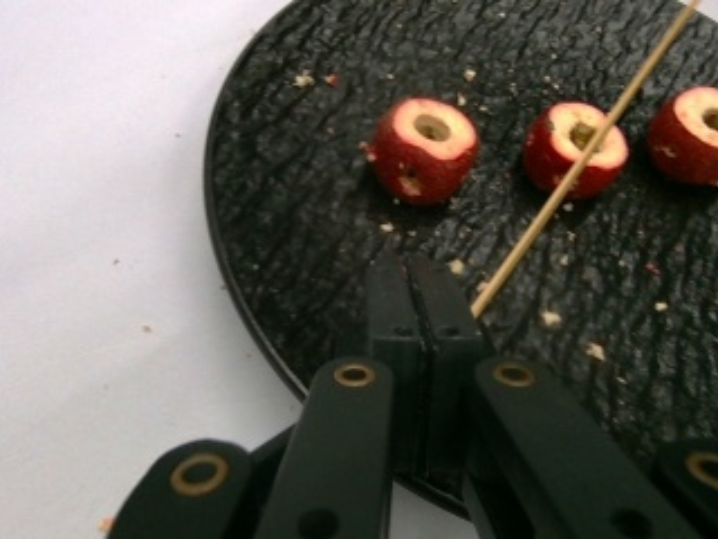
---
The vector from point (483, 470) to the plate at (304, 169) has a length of ten centimetres.
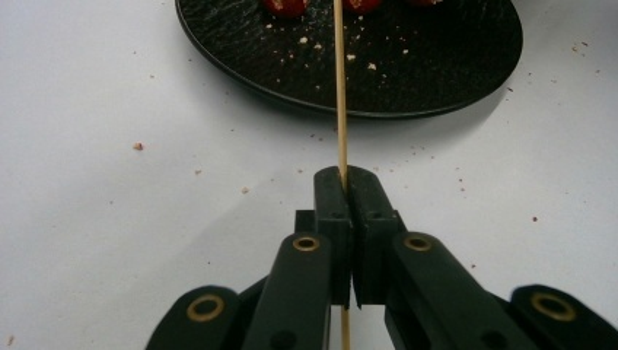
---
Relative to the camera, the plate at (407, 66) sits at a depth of eighteen centimetres.
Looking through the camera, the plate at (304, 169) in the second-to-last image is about fourteen centimetres away.
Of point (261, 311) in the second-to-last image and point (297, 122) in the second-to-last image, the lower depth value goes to point (261, 311) in the second-to-last image.
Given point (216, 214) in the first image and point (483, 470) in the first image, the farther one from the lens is point (216, 214) in the first image.
